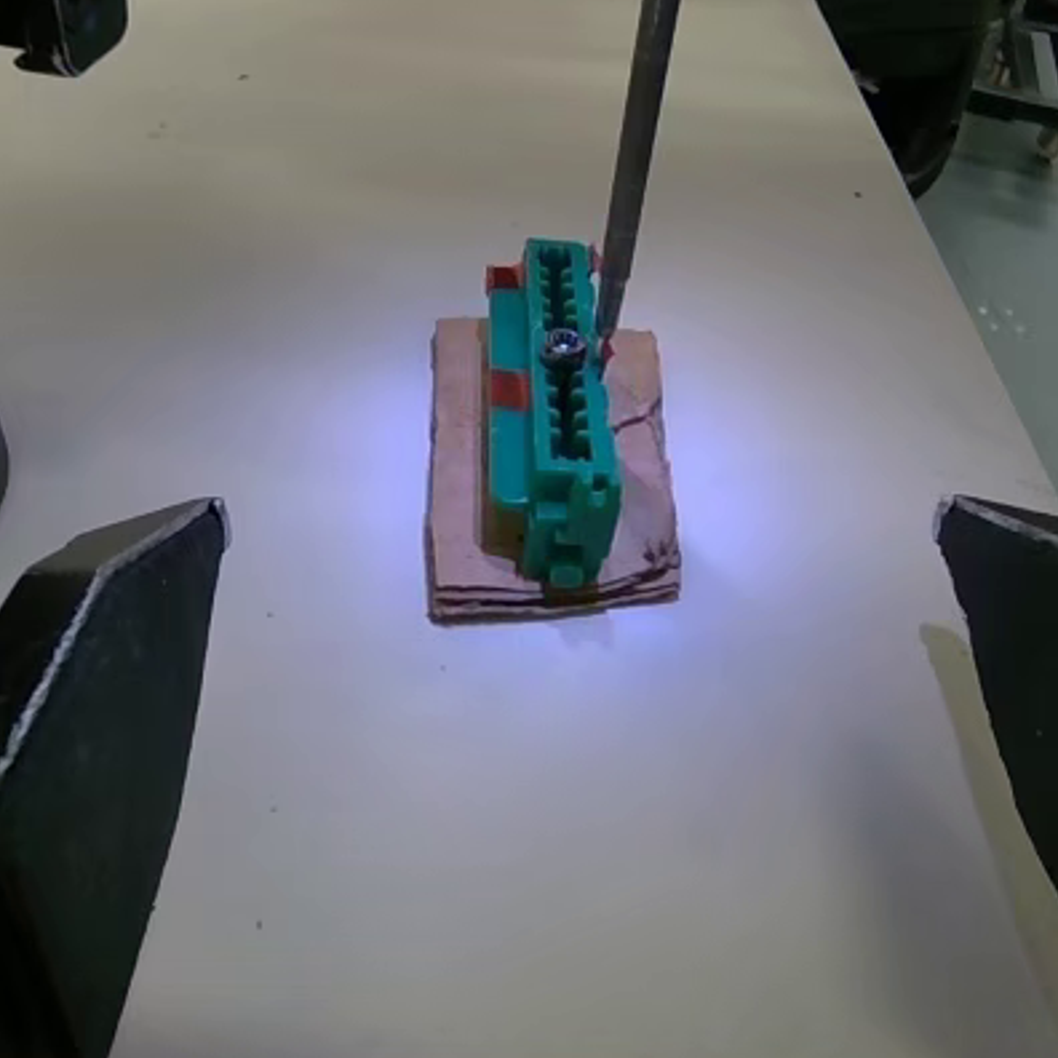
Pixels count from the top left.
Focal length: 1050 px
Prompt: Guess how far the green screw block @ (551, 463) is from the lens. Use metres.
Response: About 0.102 metres from the camera.

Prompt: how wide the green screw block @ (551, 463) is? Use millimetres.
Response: Somewhere near 13 millimetres.

